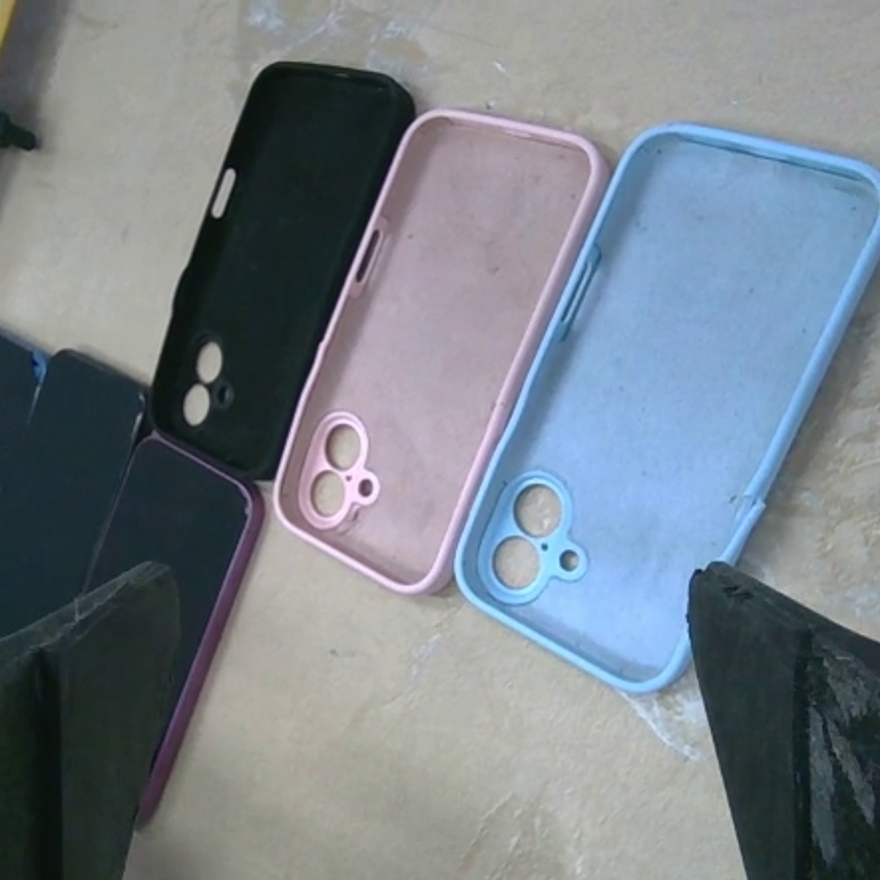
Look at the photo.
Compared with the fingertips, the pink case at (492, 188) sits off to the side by 0.7 in to the right.
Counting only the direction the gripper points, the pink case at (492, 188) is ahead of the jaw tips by 6.7 in.
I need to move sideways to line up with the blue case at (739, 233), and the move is 3.3 in to the right.
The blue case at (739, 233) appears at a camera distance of 9.3 in.
